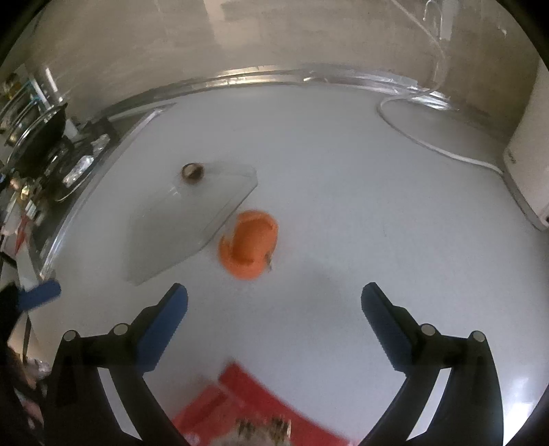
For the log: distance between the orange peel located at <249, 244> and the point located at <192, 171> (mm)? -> 118
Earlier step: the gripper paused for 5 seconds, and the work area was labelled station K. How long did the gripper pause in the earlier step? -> 5 seconds
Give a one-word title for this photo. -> Countertop
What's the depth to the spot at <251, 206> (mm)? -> 186
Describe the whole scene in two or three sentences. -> A pale countertop fills most of the view, with a small crumpled orange item near the middle, a flat greyish piece with a small brown round thing by it, and a red and white item at the bottom edge. Dark cookware sits at the left, and a white object stands at the right near a white cord. The black arms and blue tips of a gripper reach in from the bottom.
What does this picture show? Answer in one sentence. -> A gripper with blue-tipped fingers reaches over a pale countertop that has a small orange item, a flat greyish piece and something red on it.
